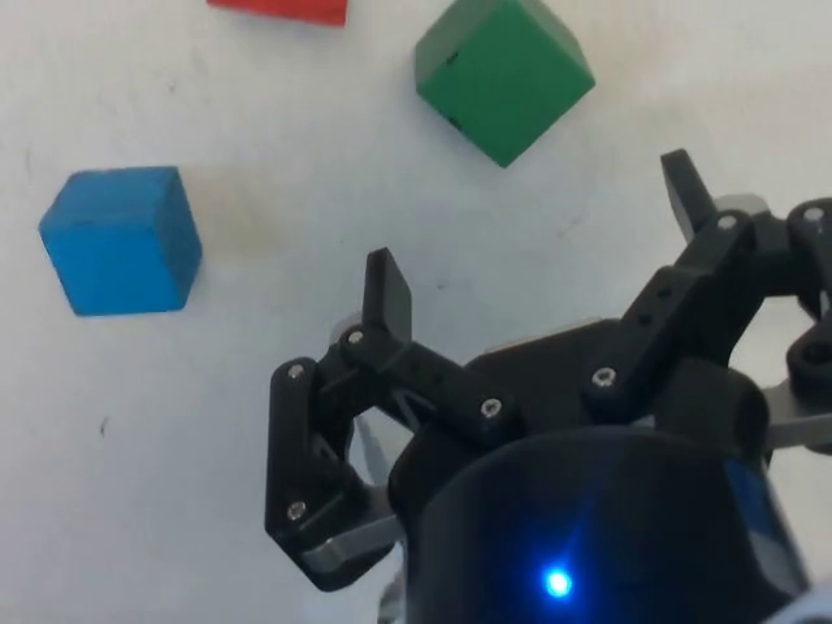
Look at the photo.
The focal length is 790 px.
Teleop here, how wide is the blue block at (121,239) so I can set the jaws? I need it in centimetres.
Roughly 7.1 centimetres.
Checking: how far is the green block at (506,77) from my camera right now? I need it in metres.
Roughly 0.301 metres.
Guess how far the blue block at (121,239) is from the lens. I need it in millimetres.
Roughly 342 millimetres.
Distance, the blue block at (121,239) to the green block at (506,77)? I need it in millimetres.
Roughly 176 millimetres.
